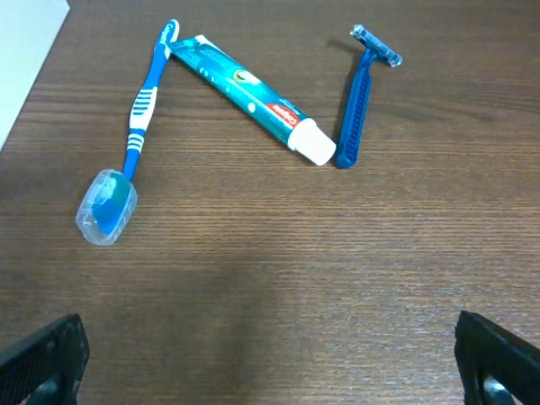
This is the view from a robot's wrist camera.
the surface at 96,108 camera depth (cm)	24.4
distance camera to the surface at 390,385 (cm)	17.0
the surface at 390,385 → the surface at 0,125 length (cm)	26.3
distance from camera to the surface at 277,293 (cm)	18.8
the surface at 334,233 depth (from camera) (cm)	20.7
lens-to-surface at 125,295 distance (cm)	18.3
camera depth of the surface at 153,50 (cm)	27.7
depth at the surface at 0,125 (cm)	21.8
